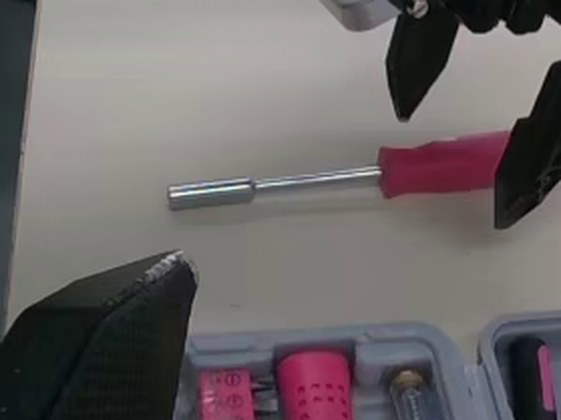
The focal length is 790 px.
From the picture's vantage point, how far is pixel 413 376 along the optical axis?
0.26m

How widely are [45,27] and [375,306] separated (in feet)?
0.73

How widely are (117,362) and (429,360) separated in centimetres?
19.5

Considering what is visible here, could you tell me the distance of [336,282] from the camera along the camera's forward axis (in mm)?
305

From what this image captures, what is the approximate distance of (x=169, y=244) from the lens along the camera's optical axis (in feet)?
1.04

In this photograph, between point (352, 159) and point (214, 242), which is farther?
point (352, 159)

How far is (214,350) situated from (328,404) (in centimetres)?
4.1

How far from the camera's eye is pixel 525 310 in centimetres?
29.7

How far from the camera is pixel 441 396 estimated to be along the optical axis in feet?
0.81

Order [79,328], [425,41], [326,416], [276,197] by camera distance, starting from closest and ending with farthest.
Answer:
[79,328] < [326,416] < [425,41] < [276,197]

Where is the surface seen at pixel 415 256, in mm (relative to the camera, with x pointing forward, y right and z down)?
(314, 54, 19)

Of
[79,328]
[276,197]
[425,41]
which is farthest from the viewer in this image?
[276,197]

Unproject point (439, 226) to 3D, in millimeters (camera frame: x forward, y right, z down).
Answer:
(325, 67, 7)

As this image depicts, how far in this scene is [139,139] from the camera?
0.35m

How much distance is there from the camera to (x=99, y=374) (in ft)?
0.24

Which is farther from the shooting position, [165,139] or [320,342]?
[165,139]

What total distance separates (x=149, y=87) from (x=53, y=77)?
0.142 feet

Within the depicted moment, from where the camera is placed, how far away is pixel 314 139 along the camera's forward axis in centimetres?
35.8

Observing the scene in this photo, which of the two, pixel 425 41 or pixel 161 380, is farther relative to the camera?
pixel 425 41

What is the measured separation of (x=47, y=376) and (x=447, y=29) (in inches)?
10.04

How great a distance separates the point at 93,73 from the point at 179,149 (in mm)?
65

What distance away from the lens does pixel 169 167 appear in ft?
1.13

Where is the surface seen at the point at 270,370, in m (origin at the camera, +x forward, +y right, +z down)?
(0.261, -0.003, 0.053)
